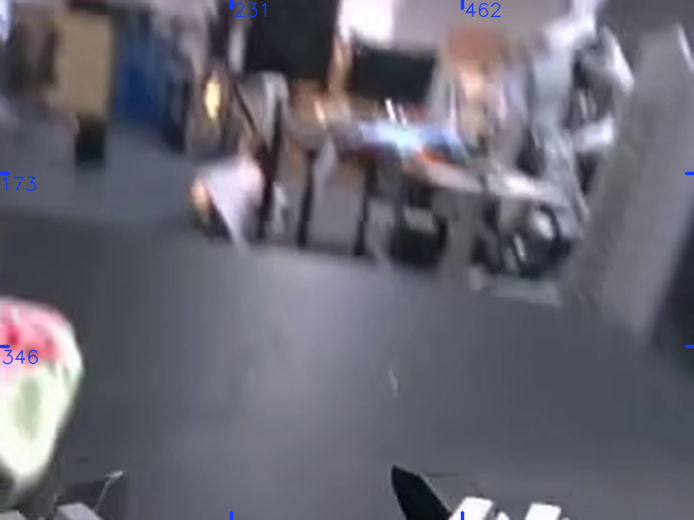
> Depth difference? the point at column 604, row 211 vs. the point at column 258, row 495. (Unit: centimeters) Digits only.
118.9
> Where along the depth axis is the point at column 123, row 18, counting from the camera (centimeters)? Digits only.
732.8
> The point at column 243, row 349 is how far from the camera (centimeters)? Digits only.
52.9
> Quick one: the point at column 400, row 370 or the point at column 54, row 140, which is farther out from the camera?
point at column 54, row 140
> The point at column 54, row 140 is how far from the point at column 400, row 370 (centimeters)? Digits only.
598.6
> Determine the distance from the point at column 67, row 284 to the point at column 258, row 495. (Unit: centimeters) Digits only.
30.8
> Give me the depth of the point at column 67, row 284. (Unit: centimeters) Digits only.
57.5
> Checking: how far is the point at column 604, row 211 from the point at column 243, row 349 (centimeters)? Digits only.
118.7
